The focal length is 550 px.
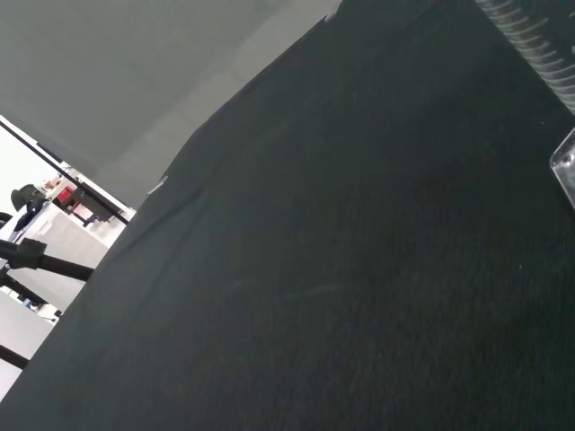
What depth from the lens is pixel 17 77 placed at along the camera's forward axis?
179.9 cm

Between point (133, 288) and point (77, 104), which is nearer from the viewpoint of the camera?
point (133, 288)

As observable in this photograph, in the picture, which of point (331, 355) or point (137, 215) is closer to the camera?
point (331, 355)

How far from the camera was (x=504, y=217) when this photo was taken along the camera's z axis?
0.188 meters

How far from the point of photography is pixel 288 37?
5.220 ft

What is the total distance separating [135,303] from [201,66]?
1.337 meters

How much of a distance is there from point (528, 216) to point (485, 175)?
38 mm

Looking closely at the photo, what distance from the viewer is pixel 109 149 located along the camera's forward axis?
1.949 metres

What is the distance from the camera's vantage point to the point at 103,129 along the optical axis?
189.1 centimetres

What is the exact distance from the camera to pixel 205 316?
328mm

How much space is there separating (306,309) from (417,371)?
0.081 m

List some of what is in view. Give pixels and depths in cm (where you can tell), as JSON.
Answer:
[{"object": "black cloth", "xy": [359, 269], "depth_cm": 23.4}, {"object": "cylinder", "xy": [538, 45]}]

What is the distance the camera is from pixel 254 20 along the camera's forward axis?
1.569m

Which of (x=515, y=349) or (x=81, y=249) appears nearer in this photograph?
(x=515, y=349)

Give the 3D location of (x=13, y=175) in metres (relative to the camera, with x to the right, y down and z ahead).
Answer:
(-2.736, -0.405, 5.475)

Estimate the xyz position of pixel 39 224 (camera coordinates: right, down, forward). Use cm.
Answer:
(-111.7, 3.8, 246.6)

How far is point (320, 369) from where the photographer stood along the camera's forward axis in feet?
0.677

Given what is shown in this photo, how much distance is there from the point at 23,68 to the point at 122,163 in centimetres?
43.3
